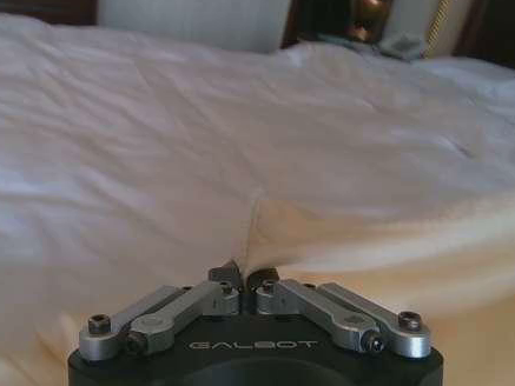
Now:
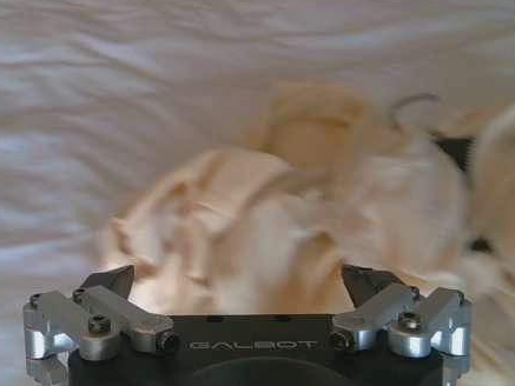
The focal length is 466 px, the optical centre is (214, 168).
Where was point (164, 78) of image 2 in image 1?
[181, 238]
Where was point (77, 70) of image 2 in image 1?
[82, 214]
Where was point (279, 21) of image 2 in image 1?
[296, 181]
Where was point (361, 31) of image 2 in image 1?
[379, 205]
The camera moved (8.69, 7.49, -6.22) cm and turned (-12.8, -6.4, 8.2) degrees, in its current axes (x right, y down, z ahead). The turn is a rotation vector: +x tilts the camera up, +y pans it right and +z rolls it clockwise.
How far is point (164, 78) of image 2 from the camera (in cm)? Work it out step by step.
Match in image 1: (181, 238)
Lens distortion: small
With the camera's turn undone = (181, 238) rotated by (12.8, 6.4, -8.2) degrees = (236, 134)
Shift in x = 236 - 164 = 72 px
Pixels from centre = 236 - 214 = 22 px
Depth = (focal length × move right - pixels from centre × move ahead) / shift = (466 × 8.69 - 22 × (-6.22)) / 72 = (4049.54 - (-136.84)) / 72 = 4186.38 / 72 = 58.1 cm
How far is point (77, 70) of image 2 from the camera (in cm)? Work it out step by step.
Match in image 1: (82, 214)
Lens distortion: small
With the camera's turn undone = (82, 214) rotated by (12.8, 6.4, -8.2) degrees = (137, 124)
Shift in x = 137 - 77 = 60 px
Pixels from centre = 137 - 214 = -77 px
Depth = (focal length × move right - pixels from centre × move ahead) / shift = (466 × 8.69 - (-77) × (-6.22)) / 60 = (4049.54 - 478.94) / 60 = 3570.6 / 60 = 59.5 cm
